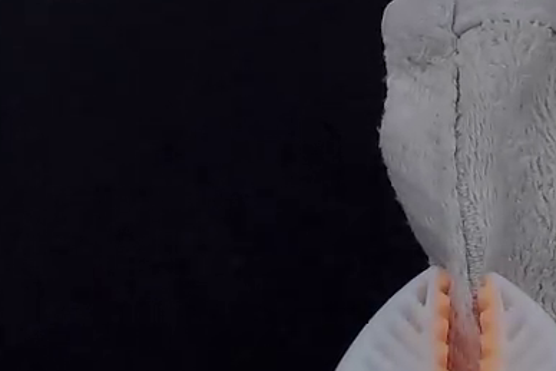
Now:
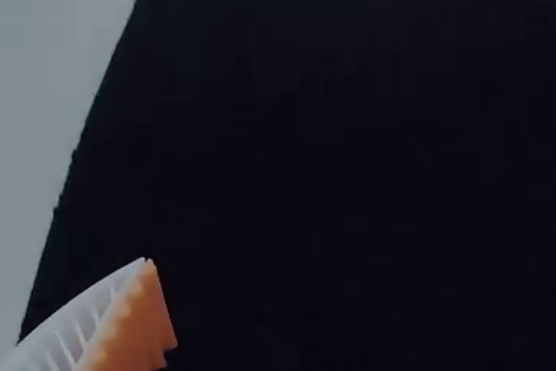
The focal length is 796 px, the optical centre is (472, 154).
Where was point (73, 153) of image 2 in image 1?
out of view
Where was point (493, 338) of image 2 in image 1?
out of view
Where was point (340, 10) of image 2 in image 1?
out of view
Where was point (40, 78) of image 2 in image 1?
out of view
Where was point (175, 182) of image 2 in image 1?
out of view
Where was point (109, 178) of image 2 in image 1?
out of view
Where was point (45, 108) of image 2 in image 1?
out of view
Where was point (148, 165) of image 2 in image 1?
out of view
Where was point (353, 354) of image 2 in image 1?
out of view
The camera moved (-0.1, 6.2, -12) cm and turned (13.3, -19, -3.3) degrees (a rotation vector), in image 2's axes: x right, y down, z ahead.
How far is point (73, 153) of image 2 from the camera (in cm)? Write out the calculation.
In image 1: out of view, so can't triangulate
Depth ≈ 35.3 cm
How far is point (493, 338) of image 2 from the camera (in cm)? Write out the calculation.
In image 1: out of view, so can't triangulate
Depth ≈ 26.2 cm
